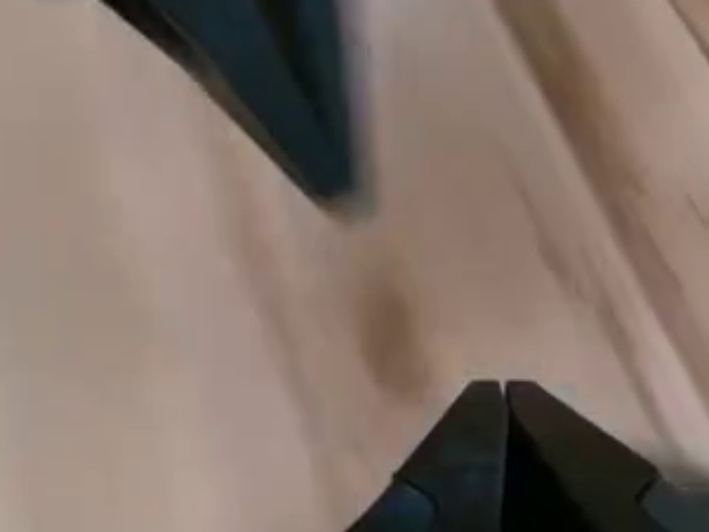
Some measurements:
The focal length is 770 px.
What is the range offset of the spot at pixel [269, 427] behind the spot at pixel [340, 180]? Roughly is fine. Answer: About 5 centimetres
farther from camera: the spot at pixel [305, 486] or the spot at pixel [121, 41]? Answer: The spot at pixel [121, 41]
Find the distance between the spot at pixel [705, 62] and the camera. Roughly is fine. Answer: About 20 centimetres
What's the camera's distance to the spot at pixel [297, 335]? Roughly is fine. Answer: About 21 centimetres
